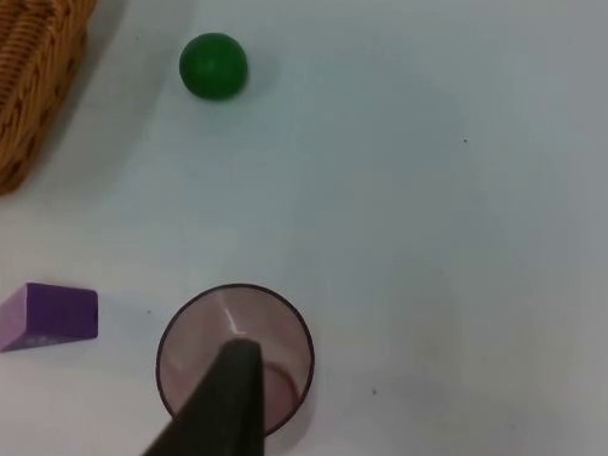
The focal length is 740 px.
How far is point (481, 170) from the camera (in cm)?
46.3
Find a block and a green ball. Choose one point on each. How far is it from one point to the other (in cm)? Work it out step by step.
Block: pixel (47, 314), depth ≈ 41.3 cm
Green ball: pixel (212, 64), depth ≈ 47.1 cm
Gap in the image plane ≈ 17.2 cm
Depth gap = 47.1 − 41.3 = 5.8 cm
Distance = √(gap in the image plane² + depth gap²) = √(17.2² + 5.8²) = 18.2 cm
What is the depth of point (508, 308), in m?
0.42
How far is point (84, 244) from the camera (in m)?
0.46
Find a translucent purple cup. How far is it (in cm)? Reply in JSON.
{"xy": [188, 330], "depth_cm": 34.0}
